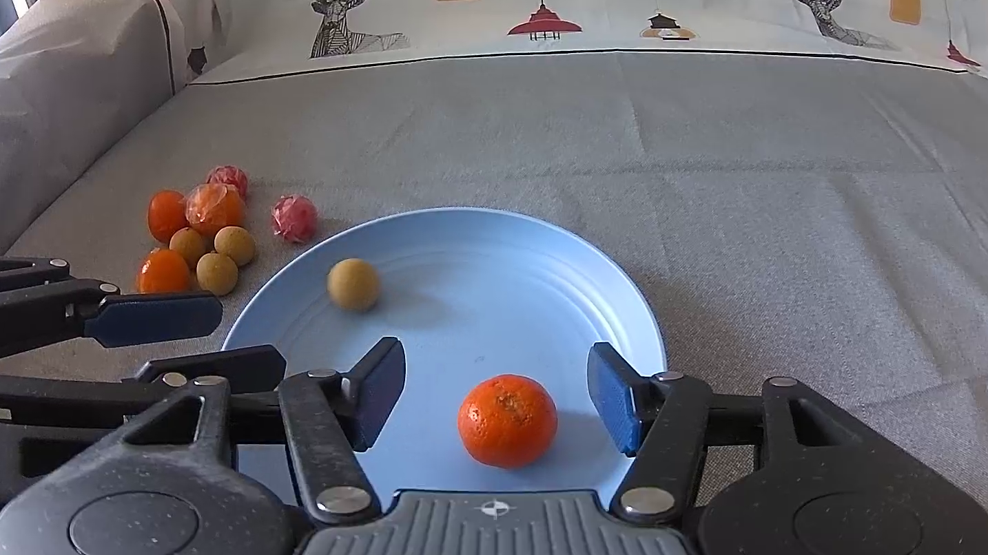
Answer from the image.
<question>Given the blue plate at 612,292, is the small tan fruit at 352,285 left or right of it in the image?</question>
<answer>left</answer>
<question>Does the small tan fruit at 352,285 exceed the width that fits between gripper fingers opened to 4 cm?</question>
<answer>no</answer>
